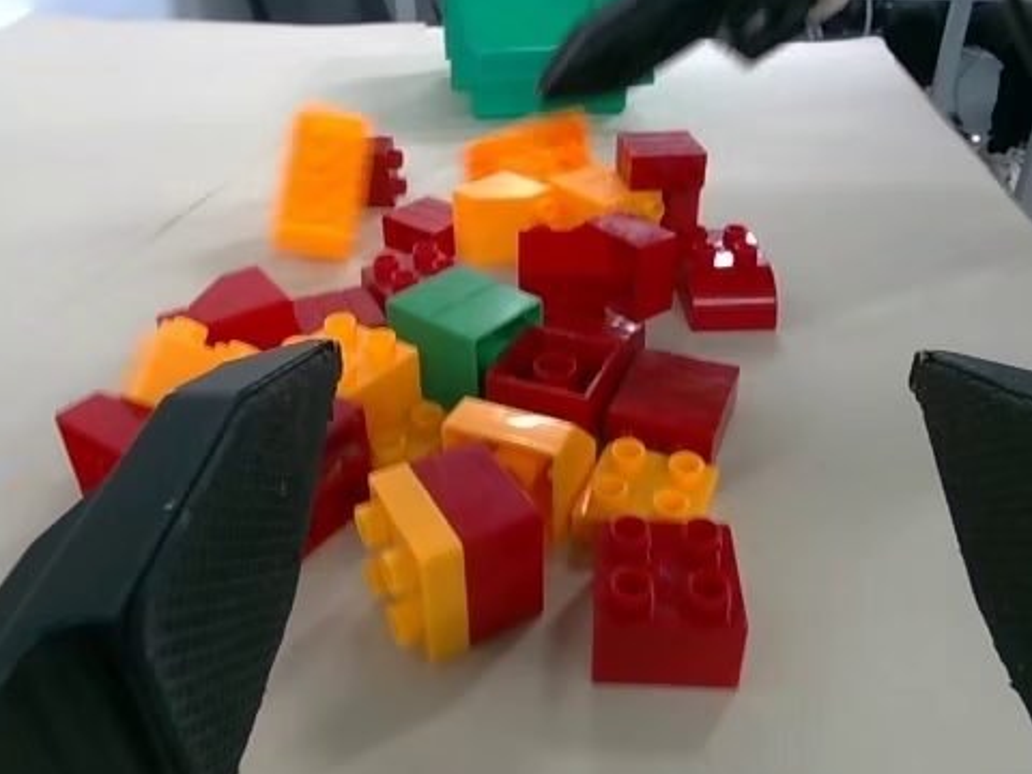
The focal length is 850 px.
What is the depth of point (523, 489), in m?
0.210
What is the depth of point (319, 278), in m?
0.358
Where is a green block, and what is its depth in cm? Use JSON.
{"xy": [461, 317], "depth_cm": 25.4}
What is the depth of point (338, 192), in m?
0.368
